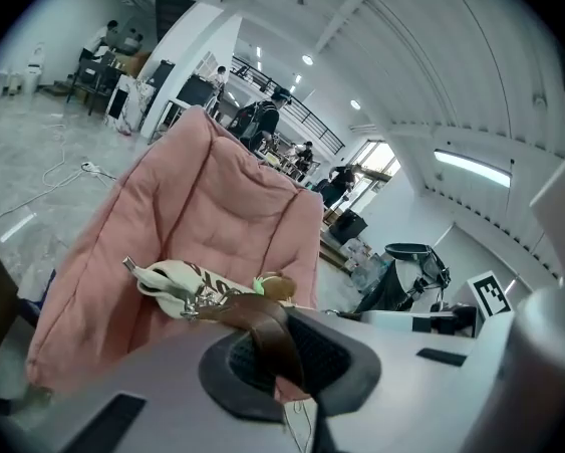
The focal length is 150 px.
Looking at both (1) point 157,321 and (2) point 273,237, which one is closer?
(1) point 157,321

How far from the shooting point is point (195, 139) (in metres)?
0.372

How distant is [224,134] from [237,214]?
0.285 metres

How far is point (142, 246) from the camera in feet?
0.843

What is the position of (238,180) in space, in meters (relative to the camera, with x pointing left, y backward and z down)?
(0.145, -0.480, -0.153)

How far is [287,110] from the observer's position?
4796mm

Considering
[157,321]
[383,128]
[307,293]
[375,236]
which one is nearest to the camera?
[157,321]

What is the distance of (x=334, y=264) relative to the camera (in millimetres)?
2927

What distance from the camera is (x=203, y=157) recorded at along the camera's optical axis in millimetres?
417

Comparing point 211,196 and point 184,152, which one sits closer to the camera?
point 184,152

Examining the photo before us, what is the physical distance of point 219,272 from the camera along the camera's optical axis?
47.6 centimetres

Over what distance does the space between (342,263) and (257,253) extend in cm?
293.4

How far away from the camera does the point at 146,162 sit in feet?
0.873

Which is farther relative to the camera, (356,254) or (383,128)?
(356,254)

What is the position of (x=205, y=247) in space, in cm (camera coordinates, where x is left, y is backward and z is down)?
(25.5, -46.4, 6.8)

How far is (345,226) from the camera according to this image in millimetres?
3641

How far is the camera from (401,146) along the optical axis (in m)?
2.399

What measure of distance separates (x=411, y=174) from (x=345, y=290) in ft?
9.748

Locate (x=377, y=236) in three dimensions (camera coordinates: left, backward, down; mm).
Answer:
(-2396, -3450, 229)

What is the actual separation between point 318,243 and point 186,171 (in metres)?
0.509

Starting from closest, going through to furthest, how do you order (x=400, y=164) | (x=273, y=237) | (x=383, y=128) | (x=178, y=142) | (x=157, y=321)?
(x=157, y=321) < (x=178, y=142) < (x=273, y=237) < (x=383, y=128) < (x=400, y=164)

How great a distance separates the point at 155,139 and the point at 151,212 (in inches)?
105.30

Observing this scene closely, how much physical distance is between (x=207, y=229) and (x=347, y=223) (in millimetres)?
3690
